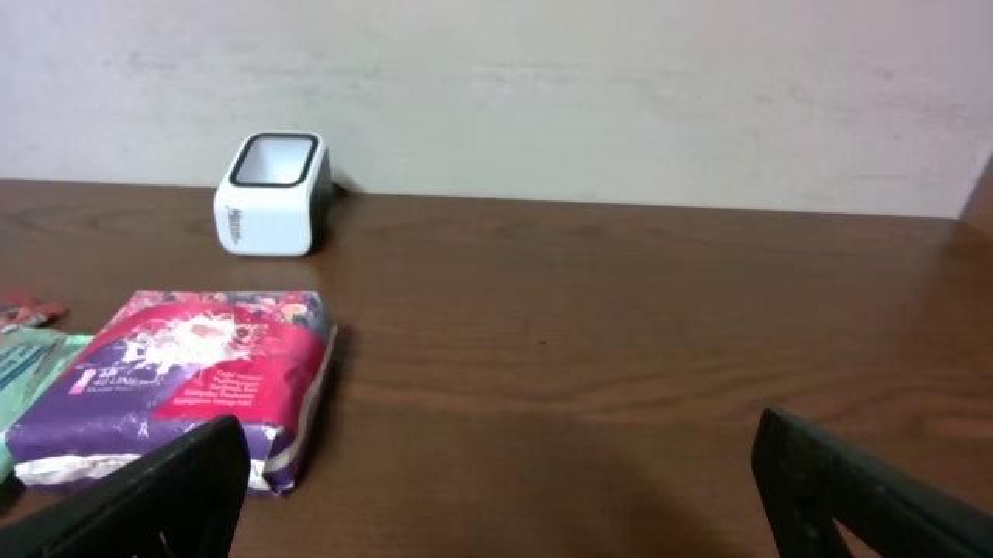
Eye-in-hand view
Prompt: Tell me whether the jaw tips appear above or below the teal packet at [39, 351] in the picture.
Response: below

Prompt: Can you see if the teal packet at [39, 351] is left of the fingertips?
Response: yes

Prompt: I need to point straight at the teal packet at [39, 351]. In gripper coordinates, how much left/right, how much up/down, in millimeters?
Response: left: 279 millimeters, then down: 98 millimeters

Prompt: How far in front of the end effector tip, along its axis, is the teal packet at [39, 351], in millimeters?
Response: 186 millimeters

